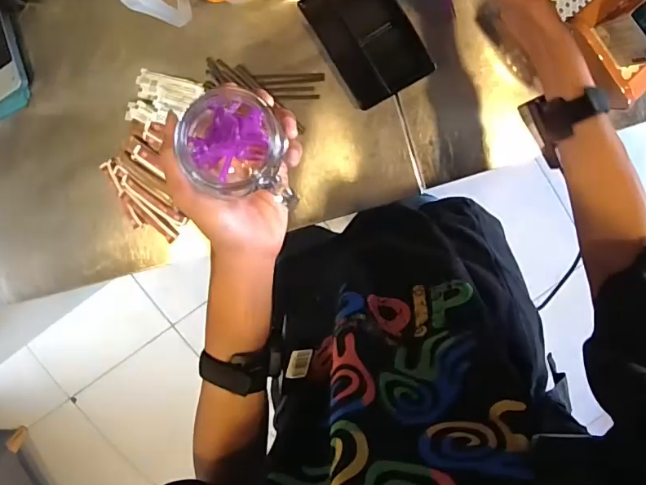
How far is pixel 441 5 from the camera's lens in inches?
21.99

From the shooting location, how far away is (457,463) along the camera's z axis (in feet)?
0.887

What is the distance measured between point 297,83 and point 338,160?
108 mm

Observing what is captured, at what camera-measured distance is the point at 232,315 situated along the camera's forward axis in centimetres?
37.6

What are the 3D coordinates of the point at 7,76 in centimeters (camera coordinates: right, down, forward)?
(-43.8, -22.1, 56.6)

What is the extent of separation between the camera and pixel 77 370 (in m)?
1.588

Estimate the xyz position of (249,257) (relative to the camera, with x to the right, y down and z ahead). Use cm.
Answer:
(-5.4, 1.1, 36.4)

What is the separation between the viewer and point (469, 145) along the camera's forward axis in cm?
59.2

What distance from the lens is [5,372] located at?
1632mm

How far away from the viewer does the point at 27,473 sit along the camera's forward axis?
1693mm

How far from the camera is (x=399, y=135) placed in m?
0.593

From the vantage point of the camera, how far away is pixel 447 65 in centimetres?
56.8

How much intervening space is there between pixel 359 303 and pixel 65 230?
47.1cm

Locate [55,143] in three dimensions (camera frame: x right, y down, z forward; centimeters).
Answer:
(-38.4, -13.5, 63.6)
